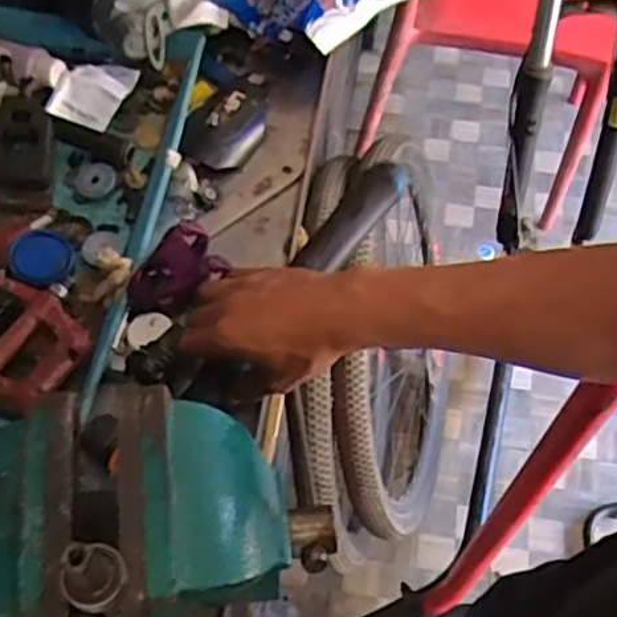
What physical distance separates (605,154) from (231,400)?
77.8cm

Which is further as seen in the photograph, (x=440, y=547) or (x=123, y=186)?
(x=440, y=547)

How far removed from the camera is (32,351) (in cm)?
63.7

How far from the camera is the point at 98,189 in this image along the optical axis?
735 mm

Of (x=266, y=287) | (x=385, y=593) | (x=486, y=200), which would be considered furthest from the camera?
(x=486, y=200)

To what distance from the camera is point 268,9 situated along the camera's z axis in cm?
83.8

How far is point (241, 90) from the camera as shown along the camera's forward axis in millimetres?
796

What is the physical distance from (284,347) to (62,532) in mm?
209

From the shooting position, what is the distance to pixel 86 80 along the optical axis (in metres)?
0.792

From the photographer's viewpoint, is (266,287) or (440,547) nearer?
(266,287)

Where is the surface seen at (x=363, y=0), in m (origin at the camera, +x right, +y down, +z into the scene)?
(0.054, -0.304, 0.812)

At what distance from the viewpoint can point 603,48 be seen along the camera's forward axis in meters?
1.437

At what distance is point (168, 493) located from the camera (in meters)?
0.394

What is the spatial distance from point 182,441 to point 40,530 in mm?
85

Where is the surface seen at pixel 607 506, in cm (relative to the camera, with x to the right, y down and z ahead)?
(56.7, 37.8, 147.5)

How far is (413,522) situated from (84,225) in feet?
2.644

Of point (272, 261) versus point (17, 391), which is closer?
point (17, 391)

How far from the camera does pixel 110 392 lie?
0.638 meters

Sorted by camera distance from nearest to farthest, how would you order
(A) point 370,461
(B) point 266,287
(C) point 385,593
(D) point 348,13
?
(B) point 266,287 < (D) point 348,13 < (A) point 370,461 < (C) point 385,593

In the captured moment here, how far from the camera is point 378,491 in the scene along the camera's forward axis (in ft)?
3.590

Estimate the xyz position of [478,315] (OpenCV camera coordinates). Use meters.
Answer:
(0.108, 0.006, 0.503)

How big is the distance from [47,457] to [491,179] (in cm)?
169.0

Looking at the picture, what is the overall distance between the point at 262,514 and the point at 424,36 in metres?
1.390
